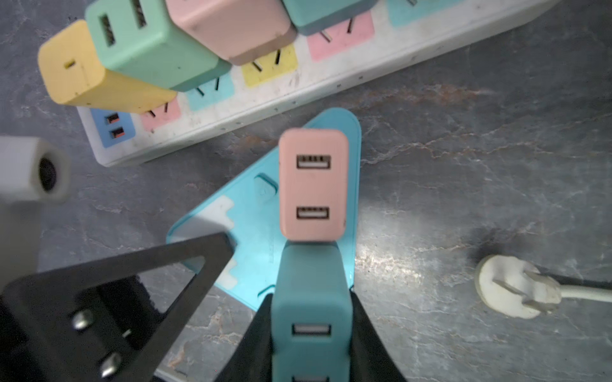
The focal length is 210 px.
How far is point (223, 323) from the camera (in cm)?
20.4
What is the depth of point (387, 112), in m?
0.141
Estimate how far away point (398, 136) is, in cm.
14.3
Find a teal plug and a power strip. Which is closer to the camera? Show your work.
Teal plug: at (311, 313), depth ~ 6.9 cm
Power strip: at (400, 33), depth ~ 10.7 cm
Depths: 6.9 < 10.7
Closer: teal plug
